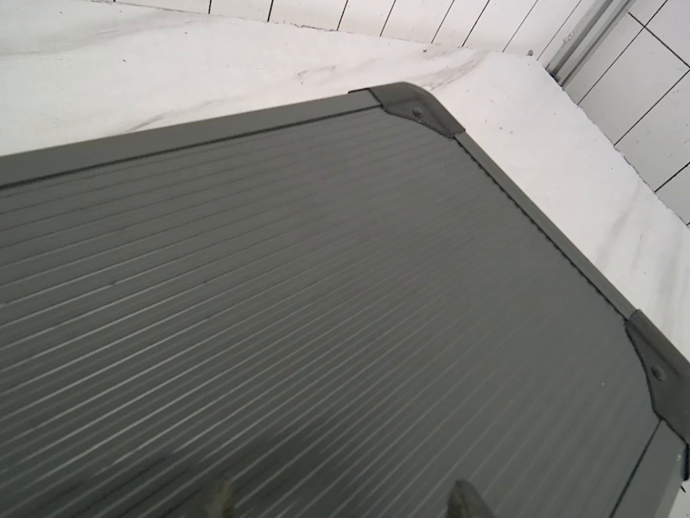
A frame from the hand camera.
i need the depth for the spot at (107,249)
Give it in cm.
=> Approximately 16.8 cm
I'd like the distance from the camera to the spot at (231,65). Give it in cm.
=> Approximately 34.7 cm
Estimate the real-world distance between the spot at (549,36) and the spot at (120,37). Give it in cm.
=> Approximately 56.5 cm
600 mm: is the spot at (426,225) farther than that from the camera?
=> No
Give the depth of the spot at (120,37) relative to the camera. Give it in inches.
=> Approximately 12.4 in
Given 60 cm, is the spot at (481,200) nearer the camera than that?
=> Yes
